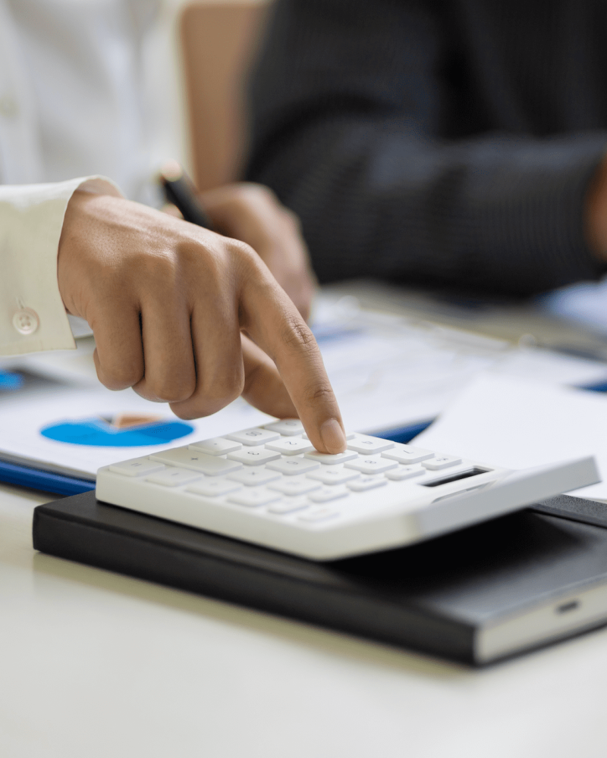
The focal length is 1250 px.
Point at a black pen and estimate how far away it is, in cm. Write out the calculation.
Location: (183, 194)
Edges: (164, 164), (206, 228)
Apparent size = sqrt((206 - 164)**2 + (228 - 164)**2) = 77 px
Real size ~ 3.6 cm
Distance = focal length * real size / apparent size = 1250 * 3.6 / 77 = 58.4 cm
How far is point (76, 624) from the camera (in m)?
0.32
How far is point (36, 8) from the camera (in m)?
0.75
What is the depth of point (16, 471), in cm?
40.0
